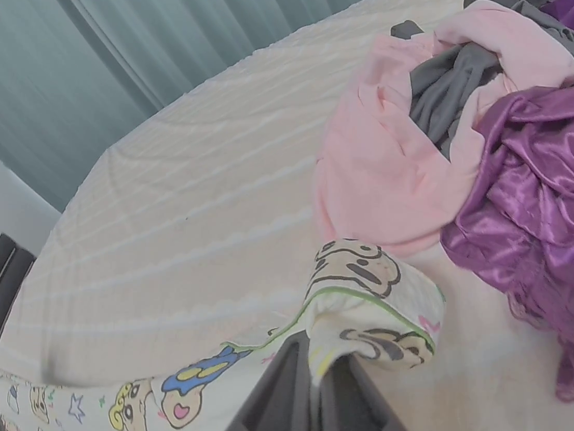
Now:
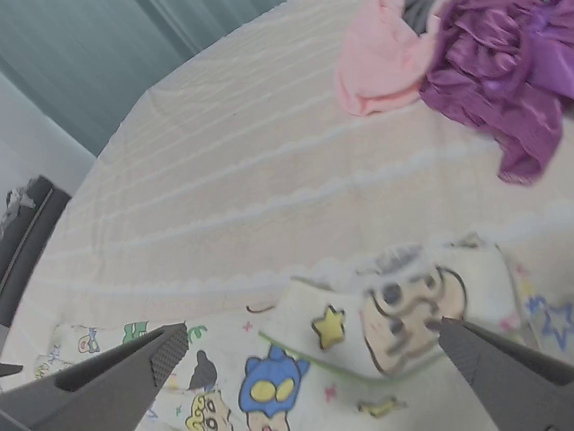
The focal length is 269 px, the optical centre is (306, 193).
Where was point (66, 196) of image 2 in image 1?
[29, 257]
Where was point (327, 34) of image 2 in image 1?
[299, 107]
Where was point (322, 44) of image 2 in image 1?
[293, 123]
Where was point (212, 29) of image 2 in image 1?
[176, 81]
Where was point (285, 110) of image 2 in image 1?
[248, 229]
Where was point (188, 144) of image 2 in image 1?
[135, 250]
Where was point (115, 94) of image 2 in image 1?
[78, 148]
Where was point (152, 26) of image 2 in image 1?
[114, 79]
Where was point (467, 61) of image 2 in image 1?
[524, 209]
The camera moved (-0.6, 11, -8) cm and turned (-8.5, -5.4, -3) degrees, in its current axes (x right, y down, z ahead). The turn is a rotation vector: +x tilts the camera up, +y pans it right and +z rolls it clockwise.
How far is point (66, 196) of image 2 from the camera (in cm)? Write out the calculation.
In image 1: (29, 257)
Lens distortion: too large to triangulate
Depth by eye ~ 172.7 cm
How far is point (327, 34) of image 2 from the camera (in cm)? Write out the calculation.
In image 1: (299, 107)
Lens distortion: too large to triangulate
Depth by eye ~ 47.5 cm
